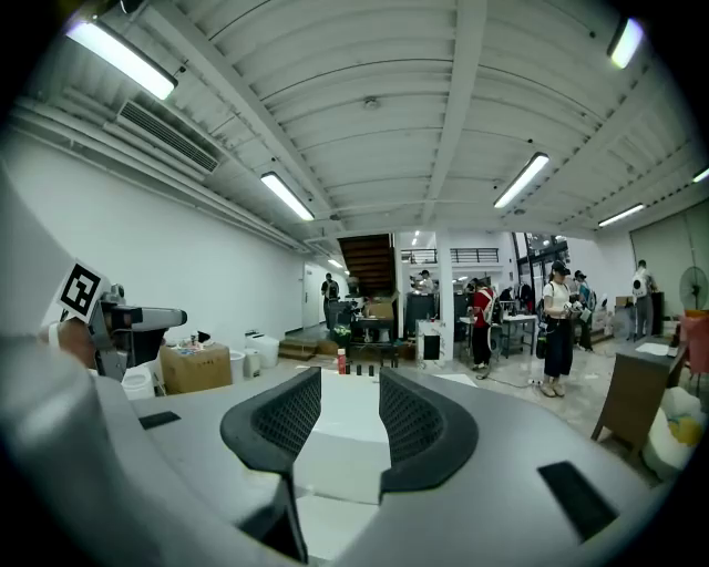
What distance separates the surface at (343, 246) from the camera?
4.19 metres.
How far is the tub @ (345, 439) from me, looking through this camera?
0.61 metres.
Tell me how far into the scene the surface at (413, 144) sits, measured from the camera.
1.49 metres.
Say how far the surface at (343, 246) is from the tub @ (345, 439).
3.96 metres.
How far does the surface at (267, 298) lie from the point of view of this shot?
3.39 metres.
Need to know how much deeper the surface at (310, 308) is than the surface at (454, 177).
3.19 metres.
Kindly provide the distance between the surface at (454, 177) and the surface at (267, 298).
4.03 metres.
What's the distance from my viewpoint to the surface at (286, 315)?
4.01 metres.
